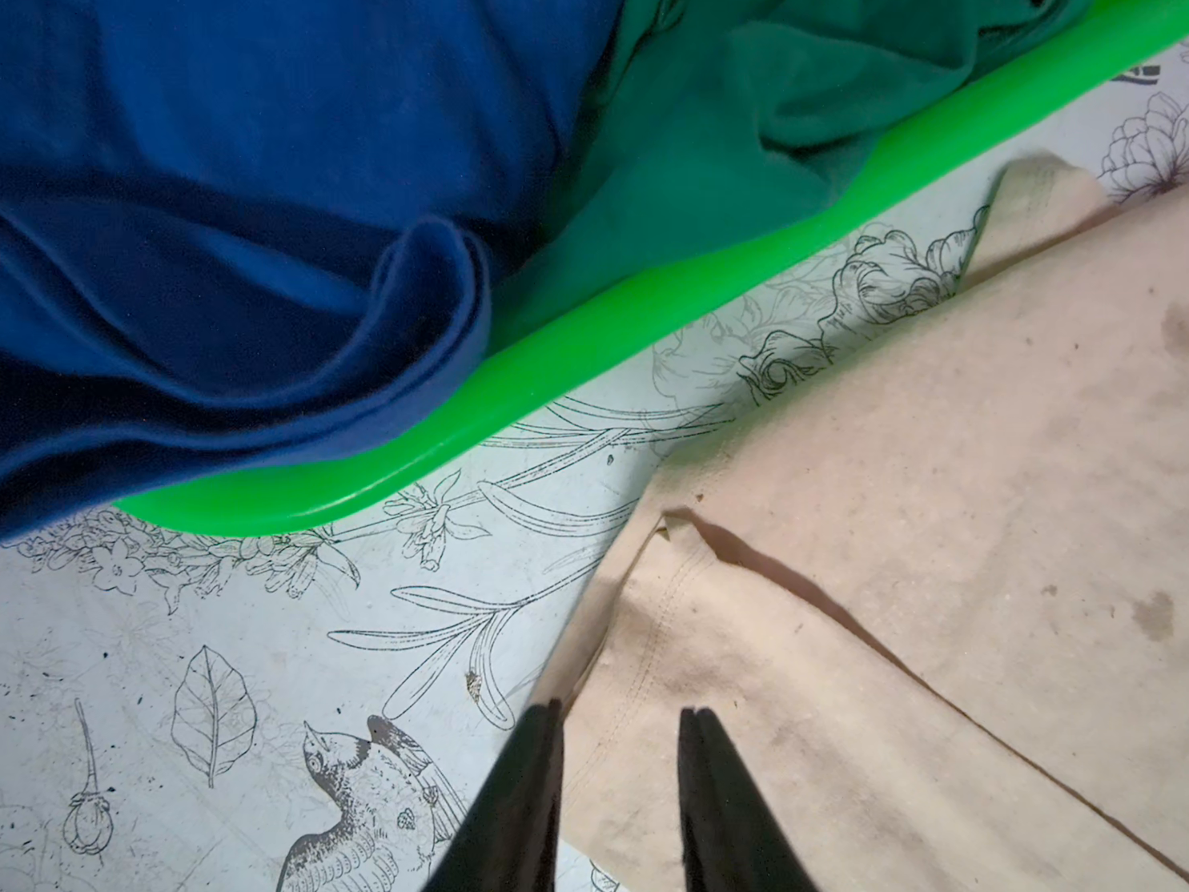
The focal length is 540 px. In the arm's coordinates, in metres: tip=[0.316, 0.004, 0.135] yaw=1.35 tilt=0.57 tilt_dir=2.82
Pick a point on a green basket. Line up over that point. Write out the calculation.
Green basket: at (1157, 2)
Going straight down, the gripper lands at: (605, 595)
Offset right in the picture: about 0.148 m
Offset up in the picture: about 0.162 m
Picture right, in the arm's axes = (cos(yaw), sin(yaw)) = (cos(1.35), sin(1.35)) = (0.219, 0.976)
Picture up, in the arm's axes = (-sin(yaw), cos(yaw)) = (-0.976, 0.219)
Move = offset right * picture right + offset up * picture up = 0.148 * (0.219, 0.976) + 0.162 * (-0.976, 0.219) = (-0.126, 0.180) m
New position = tip + move = (0.316, 0.004) + (-0.126, 0.180) = (0.190, 0.184) m
Length of the move = sqrt((-0.126)^2 + 0.180^2) = 0.220 m
Already lined up (within 0.02 m)? 0.220 >= 0.02, so no
